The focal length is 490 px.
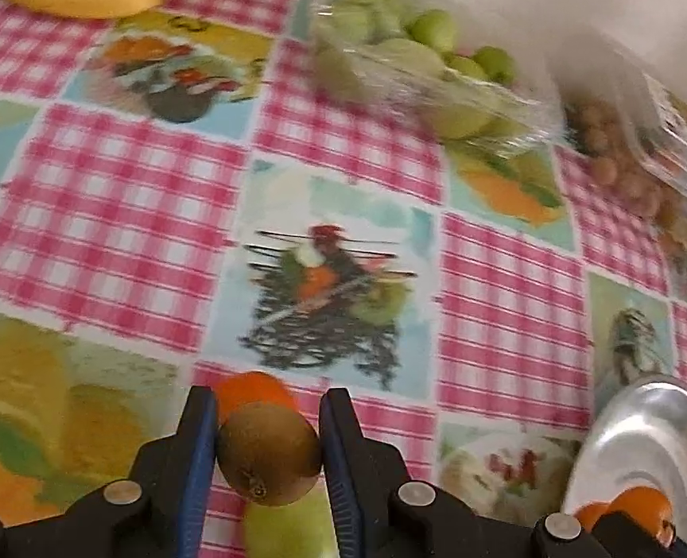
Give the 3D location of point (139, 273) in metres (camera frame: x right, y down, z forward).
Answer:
(-0.095, -0.003, 0.214)

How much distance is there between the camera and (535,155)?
370 mm

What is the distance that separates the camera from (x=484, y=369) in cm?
26.1

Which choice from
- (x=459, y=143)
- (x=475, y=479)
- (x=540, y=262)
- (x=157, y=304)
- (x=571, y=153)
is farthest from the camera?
(x=571, y=153)

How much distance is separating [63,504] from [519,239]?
0.981ft

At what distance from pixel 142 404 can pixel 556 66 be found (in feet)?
1.447

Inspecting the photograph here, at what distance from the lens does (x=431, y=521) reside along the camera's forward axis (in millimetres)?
68

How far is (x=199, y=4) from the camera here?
0.313 meters

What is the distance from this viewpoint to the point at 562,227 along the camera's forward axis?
33.2cm

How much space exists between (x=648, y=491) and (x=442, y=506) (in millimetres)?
142

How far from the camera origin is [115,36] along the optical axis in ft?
0.896

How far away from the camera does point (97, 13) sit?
26.2cm

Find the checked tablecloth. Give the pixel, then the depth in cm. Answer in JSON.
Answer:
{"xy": [112, 206], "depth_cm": 22.2}

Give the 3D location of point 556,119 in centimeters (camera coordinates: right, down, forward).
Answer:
(15.0, -10.7, 30.2)

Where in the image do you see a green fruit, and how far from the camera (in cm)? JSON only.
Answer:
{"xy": [291, 546], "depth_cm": 16.0}

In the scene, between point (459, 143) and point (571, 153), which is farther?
point (571, 153)

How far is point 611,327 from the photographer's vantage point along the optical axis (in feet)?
1.035

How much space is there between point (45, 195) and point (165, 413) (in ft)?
0.416

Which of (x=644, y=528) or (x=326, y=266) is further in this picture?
(x=326, y=266)

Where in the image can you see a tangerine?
(250, 391)

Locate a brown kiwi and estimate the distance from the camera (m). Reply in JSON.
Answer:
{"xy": [269, 455], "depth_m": 0.101}
